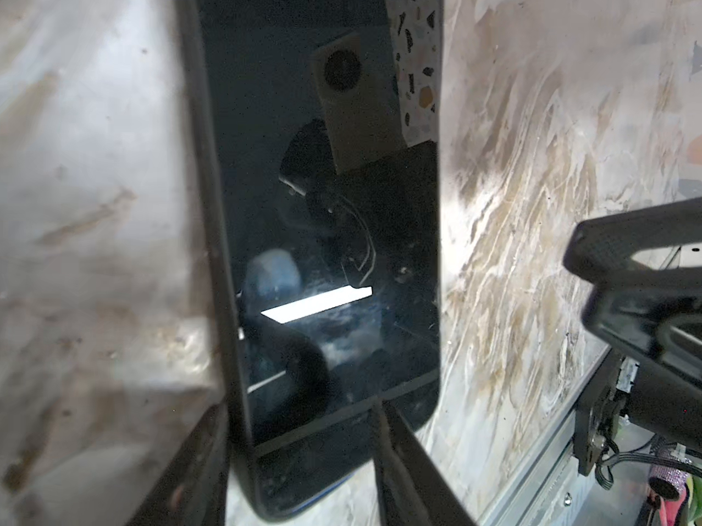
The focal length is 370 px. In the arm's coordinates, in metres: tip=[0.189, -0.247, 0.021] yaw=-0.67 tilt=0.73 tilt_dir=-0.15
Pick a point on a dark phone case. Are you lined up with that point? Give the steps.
Dark phone case: at (228, 337)
Going straight down, the gripper lands at: (278, 414)
Offset right in the image ≈ -0.012 m
Offset up in the image ≈ 0.022 m
Image right, in the arm's axes = (cos(yaw), sin(yaw)) = (cos(-0.67), sin(-0.67)) = (0.784, -0.621)
Image up, in the arm's axes = (-sin(yaw), cos(yaw)) = (0.621, 0.784)
Move = offset right · image right + offset up · image up = -0.012 · (0.784, -0.621) + 0.022 · (0.621, 0.784) = (0.004, 0.025) m
Goal = tip + move = (0.189, -0.247) + (0.004, 0.025) = (0.193, -0.222) m
Length of the move = √(0.004² + 0.025²) = 0.025 m
Lined up (within 0.02 m)? 0.025 ≥ 0.02, so no
